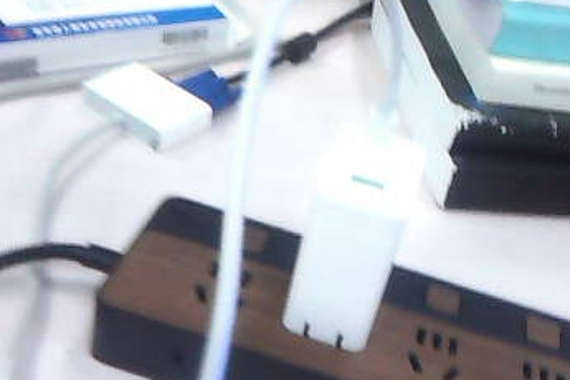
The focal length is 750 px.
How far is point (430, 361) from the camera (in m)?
0.279
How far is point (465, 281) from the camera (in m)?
0.367
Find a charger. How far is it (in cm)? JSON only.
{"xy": [370, 172], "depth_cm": 25.0}
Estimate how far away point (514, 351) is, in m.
0.291
